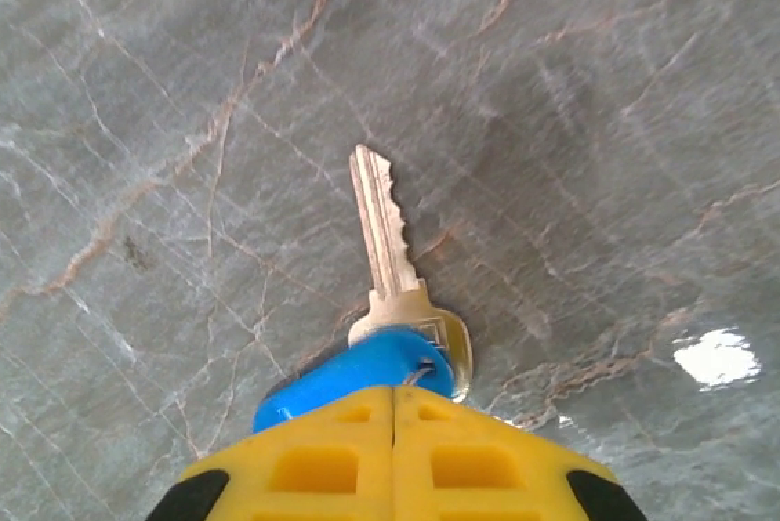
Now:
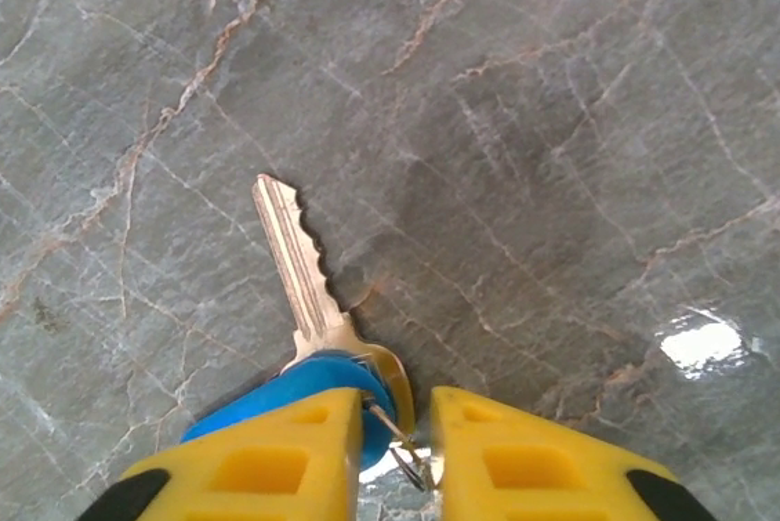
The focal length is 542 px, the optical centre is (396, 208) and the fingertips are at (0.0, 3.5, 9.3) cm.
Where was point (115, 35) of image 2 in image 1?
out of view
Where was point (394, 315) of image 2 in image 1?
[465, 259]
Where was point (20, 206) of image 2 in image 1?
[117, 151]
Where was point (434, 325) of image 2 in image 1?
[503, 268]
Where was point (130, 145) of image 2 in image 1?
[226, 96]
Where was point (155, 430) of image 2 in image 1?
[232, 363]
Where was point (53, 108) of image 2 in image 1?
[155, 61]
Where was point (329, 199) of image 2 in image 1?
[411, 150]
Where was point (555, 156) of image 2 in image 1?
[623, 116]
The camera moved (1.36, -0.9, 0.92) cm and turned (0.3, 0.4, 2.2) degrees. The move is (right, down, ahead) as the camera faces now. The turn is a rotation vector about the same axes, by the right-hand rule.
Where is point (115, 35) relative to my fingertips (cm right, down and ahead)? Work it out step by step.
In image 1: out of view, so can't triangulate
Depth ~ 9.8 cm
Right of the camera = (x - centre x) * depth / focal length = (115 - 396) * 9.8 / 542 = -5.1 cm
Down from the camera = (y - centre y) * depth / focal length = (35 - 208) * 9.8 / 542 = -3.1 cm
From the fingertips = (right, down, depth) - fingertips = (-5.1, -3.1, 9.8) - (0.0, 3.5, 9.3) = (-5.1, -6.6, 0.5) cm
Between the fingers? no
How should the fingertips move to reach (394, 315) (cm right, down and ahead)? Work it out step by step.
In image 1: (465, 259)
Lens distortion: small
With the camera's turn undone = (465, 259) rotated by (-0.3, -0.4, -2.2) degrees = (463, 259)
Parallax in x = 463 - 394 = 69 px
Pixels from centre = 463 - 396 = 67 px
Depth = (focal length * move right - pixels from centre * move ahead) / parallax = (542 * 1.36 - 67 * 0.92) / 69 = (737.12 - 61.64) / 69 = 675.48 / 69 = 9.8 cm
Right of the camera = (x - centre x) * depth / focal length = (394 - 396) * 9.8 / 542 = 0.0 cm
Down from the camera = (y - centre y) * depth / focal length = (315 - 208) * 9.8 / 542 = 1.9 cm
From the fingertips = (right, down, depth) - fingertips = (0.0, 1.9, 9.8) - (0.0, 3.5, 9.3) = (0.0, -1.6, 0.5) cm
Between the fingers? maybe
